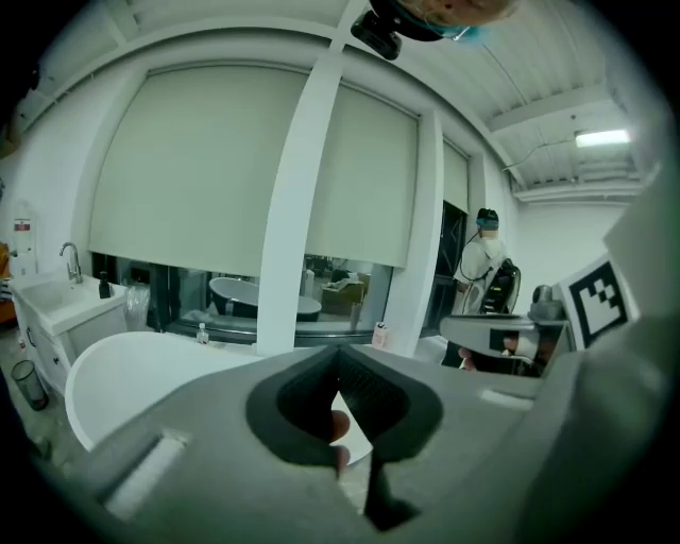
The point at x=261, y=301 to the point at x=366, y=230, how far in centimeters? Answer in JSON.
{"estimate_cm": 75.9}
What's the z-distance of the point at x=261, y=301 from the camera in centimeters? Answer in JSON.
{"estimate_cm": 74.7}
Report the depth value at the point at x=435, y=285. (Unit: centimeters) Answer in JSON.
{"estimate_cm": 176.1}
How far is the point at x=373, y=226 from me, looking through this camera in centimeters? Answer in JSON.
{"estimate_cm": 105.2}
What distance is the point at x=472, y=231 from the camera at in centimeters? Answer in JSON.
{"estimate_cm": 142.7}
